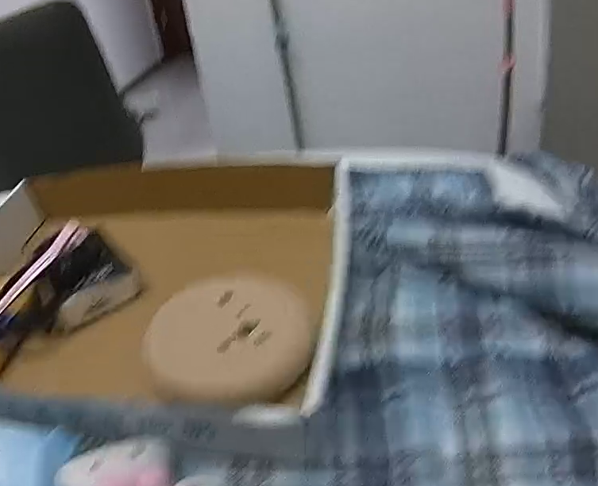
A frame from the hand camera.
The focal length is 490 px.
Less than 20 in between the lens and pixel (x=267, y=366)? yep
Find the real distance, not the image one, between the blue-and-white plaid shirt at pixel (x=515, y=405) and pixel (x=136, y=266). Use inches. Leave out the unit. 9.1
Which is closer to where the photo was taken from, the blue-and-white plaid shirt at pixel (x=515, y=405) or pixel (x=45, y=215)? blue-and-white plaid shirt at pixel (x=515, y=405)
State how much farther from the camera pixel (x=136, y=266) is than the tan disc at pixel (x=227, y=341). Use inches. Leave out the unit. 2.9
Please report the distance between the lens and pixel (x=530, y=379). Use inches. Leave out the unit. 8.3
